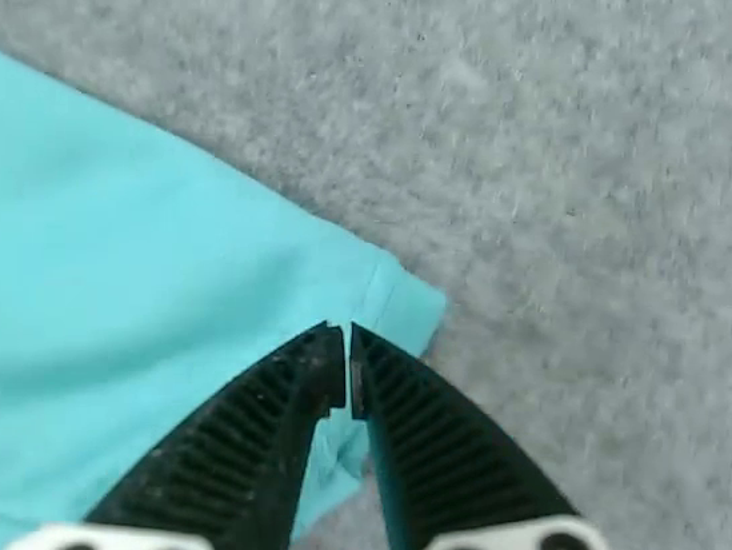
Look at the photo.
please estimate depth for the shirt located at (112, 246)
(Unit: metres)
around 0.170 meters
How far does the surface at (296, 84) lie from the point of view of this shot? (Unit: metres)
around 0.183 meters
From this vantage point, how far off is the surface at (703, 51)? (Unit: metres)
around 0.223 meters
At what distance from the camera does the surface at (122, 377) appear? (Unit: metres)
around 0.173 meters
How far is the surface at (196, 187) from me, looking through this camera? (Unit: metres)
around 0.174 meters
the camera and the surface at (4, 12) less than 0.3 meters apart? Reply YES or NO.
YES
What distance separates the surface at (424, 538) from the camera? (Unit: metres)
around 0.080 meters
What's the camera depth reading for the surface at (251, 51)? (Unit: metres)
around 0.179 meters
